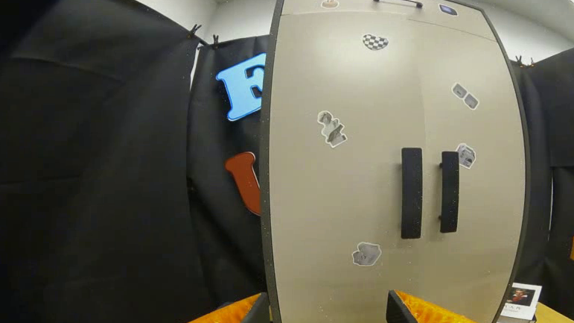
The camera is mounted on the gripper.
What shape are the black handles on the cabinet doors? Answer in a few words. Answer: Long vertical bars
In this photo, does the surface at (x=394, y=247) lie less than 160 millimetres from the point the shot was taken from? (yes/no) Answer: No
What distance is the small picture card near (x=521, y=301) from the camera at? A rough figure will do. Spell it out. Answer: Three hundred two millimetres
How far back from the lens is the surface at (x=327, y=189)? A rough figure will do. Spell it out. Answer: Three hundred forty-four millimetres
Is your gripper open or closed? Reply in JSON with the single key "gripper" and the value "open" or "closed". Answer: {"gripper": "open"}
distance camera the beige cabinet near (x=388, y=173)
A rough figure will do. Spell it out. Answer: Three hundred thirty millimetres
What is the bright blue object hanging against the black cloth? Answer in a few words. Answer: A letter F
